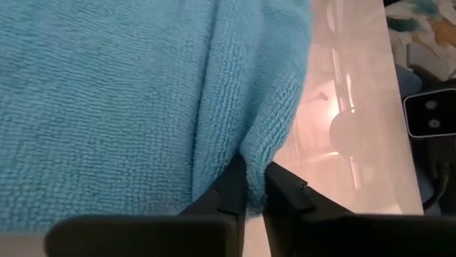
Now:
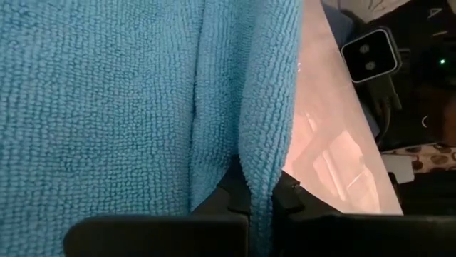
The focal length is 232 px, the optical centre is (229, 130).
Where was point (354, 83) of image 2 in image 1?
[412, 137]
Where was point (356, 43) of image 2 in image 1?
[423, 98]
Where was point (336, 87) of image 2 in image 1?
[389, 137]
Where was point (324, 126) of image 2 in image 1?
[367, 172]
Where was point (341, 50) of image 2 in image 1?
[404, 100]
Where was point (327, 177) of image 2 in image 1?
hidden
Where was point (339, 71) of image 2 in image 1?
[396, 122]
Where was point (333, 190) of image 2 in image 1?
hidden
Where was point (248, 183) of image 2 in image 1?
on the gripper
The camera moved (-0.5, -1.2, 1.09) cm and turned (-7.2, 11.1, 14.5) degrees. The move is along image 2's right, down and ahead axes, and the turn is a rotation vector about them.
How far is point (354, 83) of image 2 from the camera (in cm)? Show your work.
Same point in image 1: (412, 137)
Lens distortion: small
With the camera's turn undone = (412, 137) rotated by (7.2, -11.1, -14.5) degrees = (344, 73)
Shift in x = 344 − 354 = -10 px
Pixels from centre = 344 − 229 = 115 px
Depth = (focal length × move right − pixels from centre × move ahead) / shift = (232 × (-0.5) − 115 × 1.09) / (-10) = (-116 − 125.35) / (-10) = -241.35 / (-10) = 24.1 cm
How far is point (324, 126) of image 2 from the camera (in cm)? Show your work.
Same point in image 1: (367, 172)
Lens distortion: small
With the camera's turn undone = (367, 172) rotated by (7.2, -11.1, -14.5) degrees = (313, 113)
Shift in y = 113 − 126 = -13 px
Pixels from centre = 113 − 130 = -17 px
Depth = (focal length × move down − pixels from centre × move ahead) / shift = (232 × (-1.2) − (-17) × 1.09) / (-13) = (-278.4 − (-18.53)) / (-13) = -259.87 / (-13) = 20.0 cm
